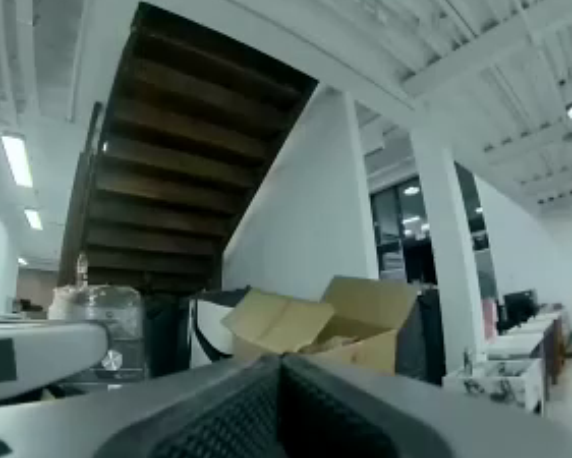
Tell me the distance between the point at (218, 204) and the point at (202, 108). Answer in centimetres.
~82.3 centimetres.
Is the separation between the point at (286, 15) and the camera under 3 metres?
Yep.
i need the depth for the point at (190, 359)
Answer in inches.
~74.7 inches.
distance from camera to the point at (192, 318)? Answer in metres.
~1.973 metres.
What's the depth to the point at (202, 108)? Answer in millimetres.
~1908 millimetres.
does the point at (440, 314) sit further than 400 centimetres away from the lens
Nope.
